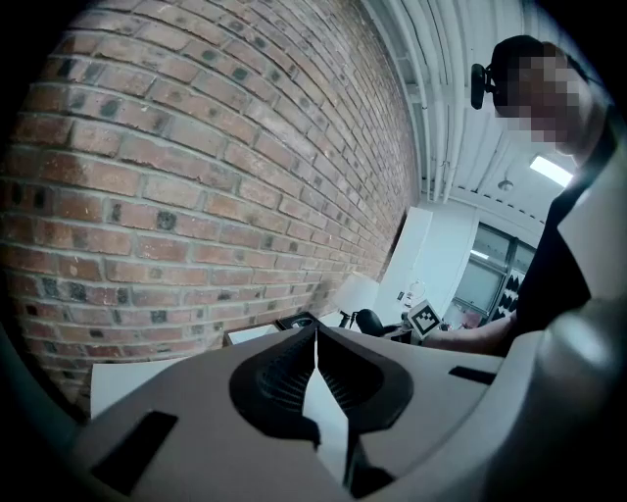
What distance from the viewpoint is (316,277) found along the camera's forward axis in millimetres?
693

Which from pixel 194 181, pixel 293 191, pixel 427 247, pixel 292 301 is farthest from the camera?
pixel 427 247

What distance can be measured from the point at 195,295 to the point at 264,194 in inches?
12.45

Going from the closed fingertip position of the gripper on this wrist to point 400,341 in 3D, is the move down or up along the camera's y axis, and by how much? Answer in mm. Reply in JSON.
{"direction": "down", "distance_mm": 162}

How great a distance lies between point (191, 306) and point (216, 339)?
0.17 m

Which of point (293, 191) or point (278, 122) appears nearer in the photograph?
point (278, 122)

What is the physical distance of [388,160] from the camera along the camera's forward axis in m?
0.84

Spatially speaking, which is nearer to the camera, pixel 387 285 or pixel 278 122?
pixel 278 122

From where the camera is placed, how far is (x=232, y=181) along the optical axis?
0.956 ft

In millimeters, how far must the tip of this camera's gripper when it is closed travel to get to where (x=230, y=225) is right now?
321

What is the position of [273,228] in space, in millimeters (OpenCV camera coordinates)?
(-117, -64, 422)

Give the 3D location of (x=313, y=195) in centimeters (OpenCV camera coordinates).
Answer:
(-0.3, -18.8, 48.6)

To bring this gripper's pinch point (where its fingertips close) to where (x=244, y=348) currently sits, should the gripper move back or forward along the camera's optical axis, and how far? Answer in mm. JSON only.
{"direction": "back", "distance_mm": 38}

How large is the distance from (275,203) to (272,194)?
0.086ft

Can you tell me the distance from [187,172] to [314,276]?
58.7cm

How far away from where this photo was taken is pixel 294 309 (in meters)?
0.65

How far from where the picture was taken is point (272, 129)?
0.30m

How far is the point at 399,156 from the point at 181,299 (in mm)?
1495

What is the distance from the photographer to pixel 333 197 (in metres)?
0.57

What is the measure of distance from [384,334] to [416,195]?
8.457 feet

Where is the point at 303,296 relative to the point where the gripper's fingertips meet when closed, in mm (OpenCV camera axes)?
(-57, 159, 552)

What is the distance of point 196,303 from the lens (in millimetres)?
314

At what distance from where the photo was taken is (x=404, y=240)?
5.013ft

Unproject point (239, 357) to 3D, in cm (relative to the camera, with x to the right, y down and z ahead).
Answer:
(-3.9, 5.6, 6.2)

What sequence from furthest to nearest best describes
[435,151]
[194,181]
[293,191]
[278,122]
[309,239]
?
[435,151], [309,239], [293,191], [278,122], [194,181]

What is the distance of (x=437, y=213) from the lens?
2.18m

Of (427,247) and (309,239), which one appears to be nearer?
(309,239)
